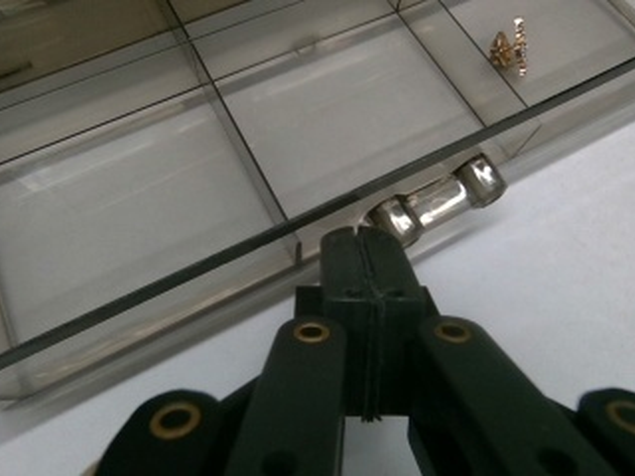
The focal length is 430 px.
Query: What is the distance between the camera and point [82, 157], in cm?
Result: 12.7 centimetres.
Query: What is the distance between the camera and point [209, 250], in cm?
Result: 11.7 centimetres.
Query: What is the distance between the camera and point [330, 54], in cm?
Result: 14.5 centimetres.
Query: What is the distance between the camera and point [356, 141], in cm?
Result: 13.2 centimetres.
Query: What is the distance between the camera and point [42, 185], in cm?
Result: 12.4 centimetres.
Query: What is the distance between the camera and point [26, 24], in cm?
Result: 14.2 centimetres.
